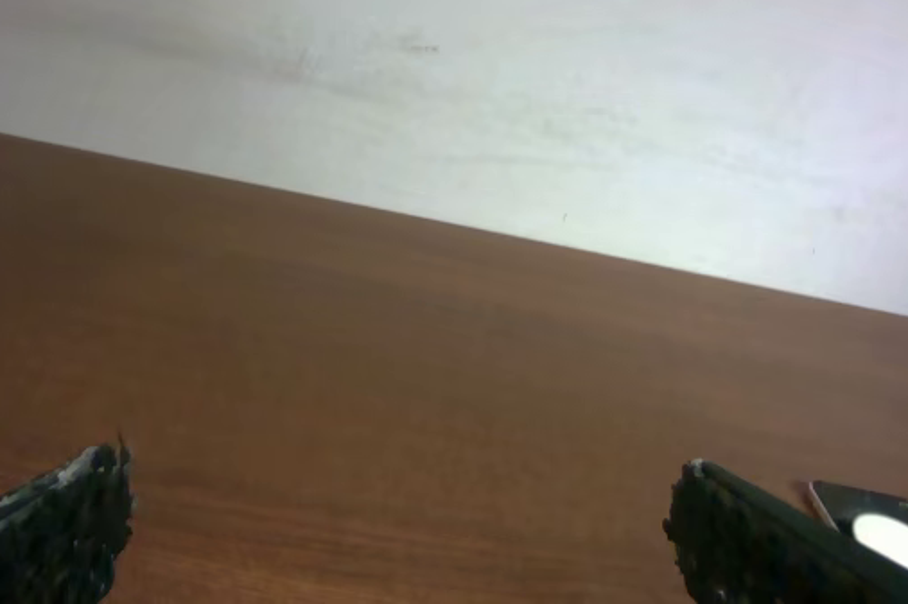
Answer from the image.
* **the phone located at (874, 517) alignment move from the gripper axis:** 28.0 centimeters right / 20.8 centimeters down
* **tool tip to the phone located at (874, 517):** 39.3 centimeters
